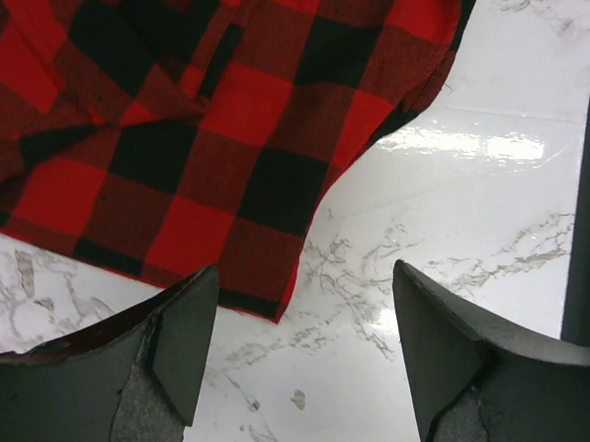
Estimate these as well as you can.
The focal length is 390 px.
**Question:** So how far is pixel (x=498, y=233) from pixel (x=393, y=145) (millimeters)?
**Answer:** 75

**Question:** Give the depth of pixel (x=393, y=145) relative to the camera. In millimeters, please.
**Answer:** 209

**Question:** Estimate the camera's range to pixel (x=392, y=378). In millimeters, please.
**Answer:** 210

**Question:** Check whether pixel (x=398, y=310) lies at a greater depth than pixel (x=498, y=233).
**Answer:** No

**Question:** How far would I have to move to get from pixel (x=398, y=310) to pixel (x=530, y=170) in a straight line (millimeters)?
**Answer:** 128

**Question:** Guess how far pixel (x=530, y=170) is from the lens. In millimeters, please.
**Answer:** 205

